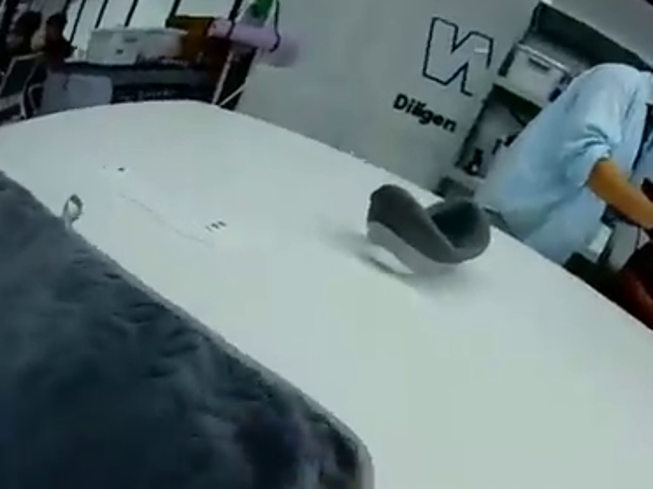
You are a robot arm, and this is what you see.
Q: Which one is deeper in the image, the spot at (x=536, y=207) or the spot at (x=585, y=60)? Reply in plain English.
A: The spot at (x=585, y=60) lies farther out.
Q: Estimate how far from the lens the spot at (x=420, y=137) is. Reply in plain English.
A: It's 2.37 meters away.
Q: distance camera the spot at (x=213, y=107)
Reply in plain English.
A: The spot at (x=213, y=107) sits about 1.02 meters away.
